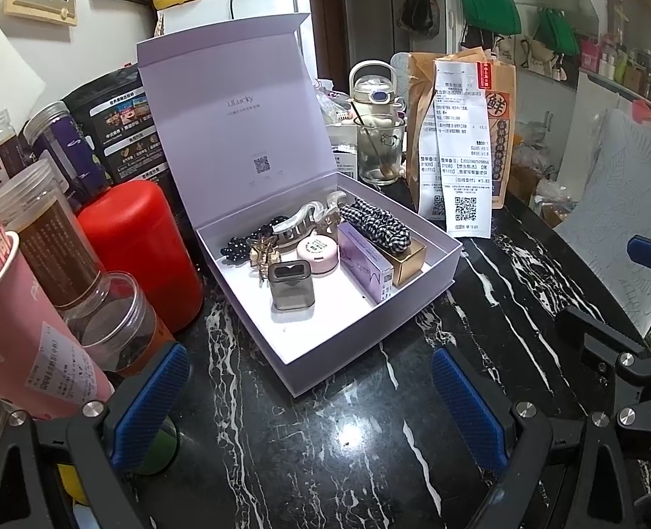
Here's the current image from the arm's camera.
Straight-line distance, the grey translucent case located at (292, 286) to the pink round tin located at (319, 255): 6.1 cm.
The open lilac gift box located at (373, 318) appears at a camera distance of 26.2 cm.
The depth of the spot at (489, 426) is 6.4 cm.
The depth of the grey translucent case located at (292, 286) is 31.3 cm.
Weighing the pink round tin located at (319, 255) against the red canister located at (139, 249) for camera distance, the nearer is the red canister.
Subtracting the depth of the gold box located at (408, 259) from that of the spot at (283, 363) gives -9.8 cm.
